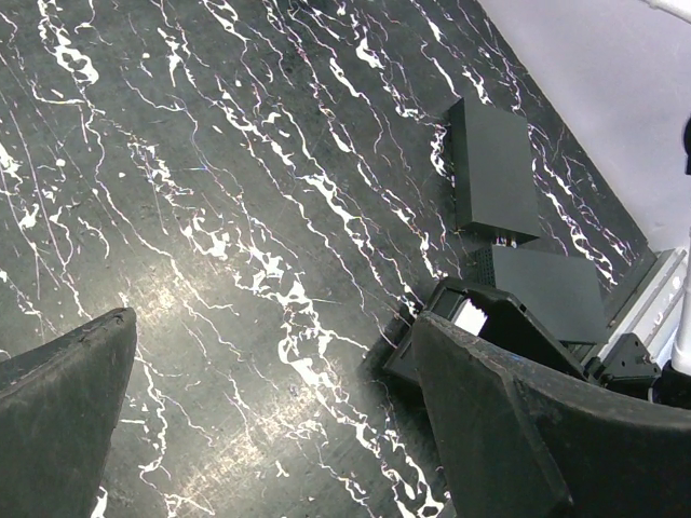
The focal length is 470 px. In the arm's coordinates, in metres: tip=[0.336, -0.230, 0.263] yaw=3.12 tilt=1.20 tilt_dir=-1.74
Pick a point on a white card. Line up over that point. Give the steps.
White card: pixel (471, 316)
Where the gripper would land: (161, 370)
Error right in the image ≈ 0.266 m
Error up in the image ≈ 0.053 m
Image right, in the arm's axes = (cos(yaw), sin(yaw)) = (cos(3.12), sin(3.12)) = (-1.000, 0.022)
Image up, in the arm's axes = (-sin(yaw), cos(yaw)) = (-0.022, -1.000)
Move = error right × image right + error up × image up = 0.266 × (-1.000, 0.022) + 0.053 × (-0.022, -1.000) = (-0.267, -0.047) m
New position = tip + move = (0.336, -0.230) + (-0.267, -0.047) = (0.069, -0.277) m
Length of the move = √((-0.267)² + (-0.047)²) = 0.271 m
Lined up before the move (within 0.02 m)? 0.271 ≥ 0.02, so no
